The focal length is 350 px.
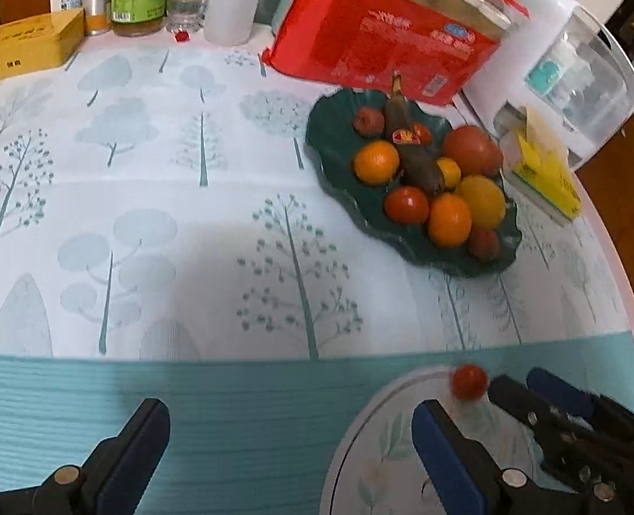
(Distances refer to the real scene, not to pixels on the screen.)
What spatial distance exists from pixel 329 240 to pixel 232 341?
107 millimetres

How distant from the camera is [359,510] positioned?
0.550ft

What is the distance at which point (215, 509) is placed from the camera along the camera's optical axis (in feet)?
0.47

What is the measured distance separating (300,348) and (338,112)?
24.4 cm

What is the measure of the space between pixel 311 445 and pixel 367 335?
84 mm

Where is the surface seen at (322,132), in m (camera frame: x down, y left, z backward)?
(-0.114, -0.007, -0.307)

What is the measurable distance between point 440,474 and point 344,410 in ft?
0.40

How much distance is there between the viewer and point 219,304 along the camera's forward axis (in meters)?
0.21

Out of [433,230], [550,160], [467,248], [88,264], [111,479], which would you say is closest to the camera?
[111,479]

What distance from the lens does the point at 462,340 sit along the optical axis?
260mm

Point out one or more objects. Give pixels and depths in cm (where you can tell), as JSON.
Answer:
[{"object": "plate", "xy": [329, 135], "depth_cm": 31.5}, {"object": "yellow box", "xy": [14, 49]}]

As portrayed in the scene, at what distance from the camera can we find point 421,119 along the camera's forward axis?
0.39 metres

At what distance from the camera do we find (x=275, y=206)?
0.26 metres

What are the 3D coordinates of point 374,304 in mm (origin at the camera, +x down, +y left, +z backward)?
(33, -41, -247)

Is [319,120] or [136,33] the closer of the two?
[319,120]

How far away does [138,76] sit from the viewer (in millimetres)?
306

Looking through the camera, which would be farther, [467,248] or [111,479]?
[467,248]

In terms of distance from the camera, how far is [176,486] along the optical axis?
0.14 m
